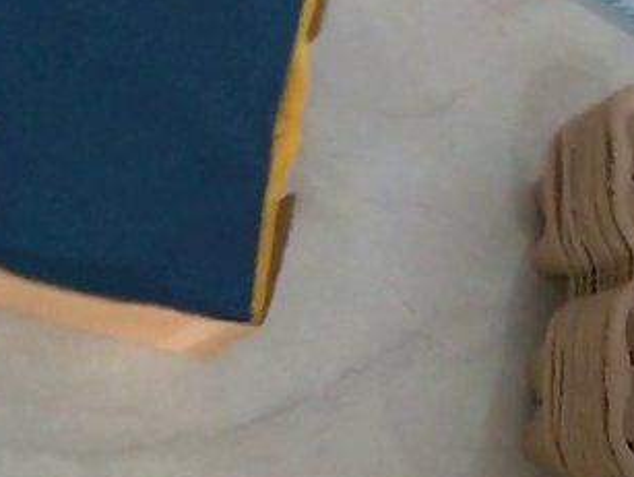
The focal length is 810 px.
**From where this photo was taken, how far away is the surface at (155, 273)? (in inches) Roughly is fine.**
The depth is 12 inches.

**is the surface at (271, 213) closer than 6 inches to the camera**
nope

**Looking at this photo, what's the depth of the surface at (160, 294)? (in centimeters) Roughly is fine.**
About 30 centimeters from the camera.

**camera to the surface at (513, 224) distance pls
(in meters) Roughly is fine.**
0.46 meters or so.

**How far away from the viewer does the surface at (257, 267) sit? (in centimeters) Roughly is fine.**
Its depth is about 32 centimeters.

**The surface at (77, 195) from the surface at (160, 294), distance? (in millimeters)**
roughly 47 millimeters

